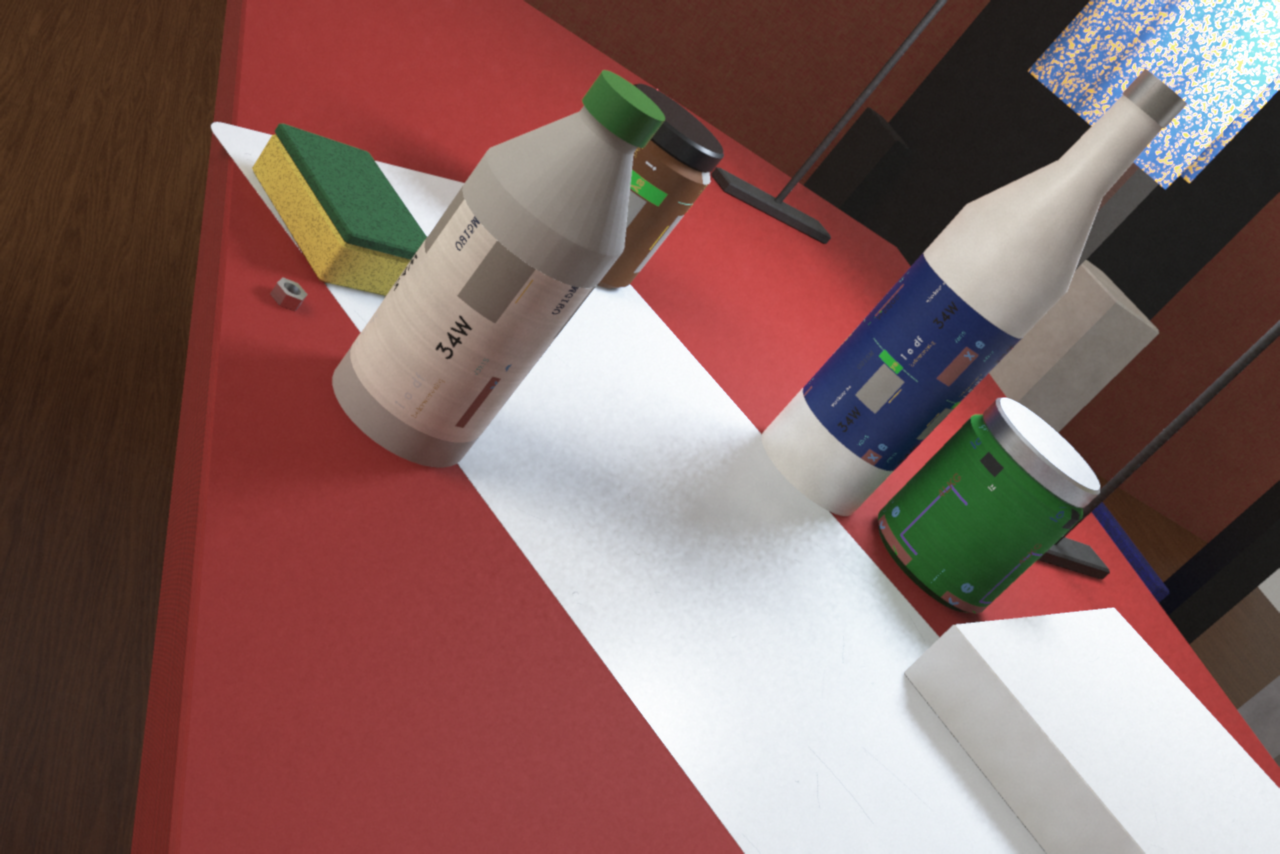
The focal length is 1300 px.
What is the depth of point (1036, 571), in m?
0.965
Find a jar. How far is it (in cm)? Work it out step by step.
Pixel: (986, 506)
Opposite edges: (913, 581), (1058, 435)
Size in the image = sqrt((1058 - 913)^2 + (581 - 435)^2) = 206 px
Actual size: about 12.7 cm
Distance = focal length * actual size / size in the image = 1300 * 12.7 / 206 = 80.1 cm
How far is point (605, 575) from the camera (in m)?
0.566
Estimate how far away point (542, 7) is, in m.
3.544
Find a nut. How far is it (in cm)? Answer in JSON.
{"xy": [288, 294], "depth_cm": 56.2}
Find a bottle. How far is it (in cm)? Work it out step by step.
Pixel: (956, 312)
Opposite edges: (799, 489), (1164, 83)
Size in the image = sqrt((1164 - 799)^2 + (489 - 83)^2) = 546 px
Actual size: about 30.1 cm
Distance = focal length * actual size / size in the image = 1300 * 30.1 / 546 = 71.7 cm
